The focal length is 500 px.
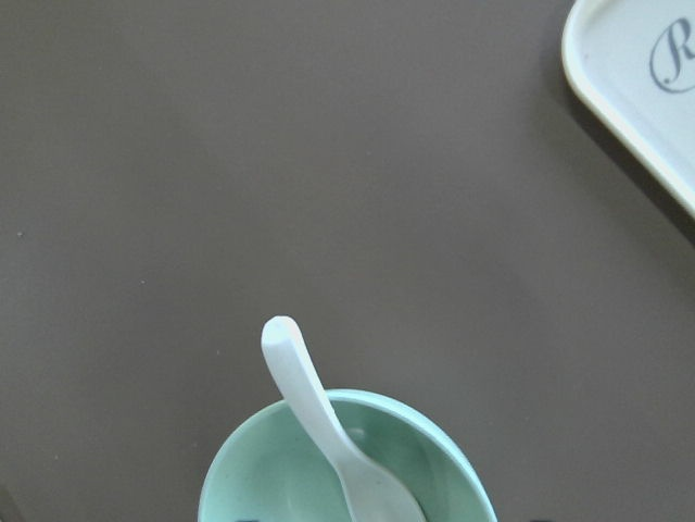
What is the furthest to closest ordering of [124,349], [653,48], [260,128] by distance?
1. [124,349]
2. [260,128]
3. [653,48]

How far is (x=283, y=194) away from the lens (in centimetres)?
27.2

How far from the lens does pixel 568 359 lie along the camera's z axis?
23.6 cm

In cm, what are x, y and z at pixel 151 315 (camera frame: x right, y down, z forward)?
(-11.6, 3.3, 29.6)

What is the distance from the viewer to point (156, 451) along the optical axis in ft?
0.97

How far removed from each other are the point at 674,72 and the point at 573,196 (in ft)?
0.22

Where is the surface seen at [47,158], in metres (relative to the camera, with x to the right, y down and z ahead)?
(-0.188, -0.063, 0.313)

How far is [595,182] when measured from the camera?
0.23m

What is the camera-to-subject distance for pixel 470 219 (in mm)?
247

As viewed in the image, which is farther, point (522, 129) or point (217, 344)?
point (217, 344)

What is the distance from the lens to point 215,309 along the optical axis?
11.21 inches

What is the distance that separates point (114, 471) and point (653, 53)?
1.195 feet

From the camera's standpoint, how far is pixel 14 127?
0.32 metres

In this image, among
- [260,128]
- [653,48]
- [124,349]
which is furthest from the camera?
[124,349]

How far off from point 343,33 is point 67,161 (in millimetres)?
186

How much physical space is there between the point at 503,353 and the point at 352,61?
0.546ft

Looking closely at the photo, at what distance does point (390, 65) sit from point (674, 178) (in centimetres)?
14.1

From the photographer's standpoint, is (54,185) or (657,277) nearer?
(657,277)

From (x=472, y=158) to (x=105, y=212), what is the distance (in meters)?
0.22

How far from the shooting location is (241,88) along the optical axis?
27.8 cm

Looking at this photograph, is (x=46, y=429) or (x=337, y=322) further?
(x=46, y=429)

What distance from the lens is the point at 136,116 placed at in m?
0.30

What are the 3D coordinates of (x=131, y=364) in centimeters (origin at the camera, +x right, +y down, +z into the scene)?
(-13.0, 6.3, 30.0)
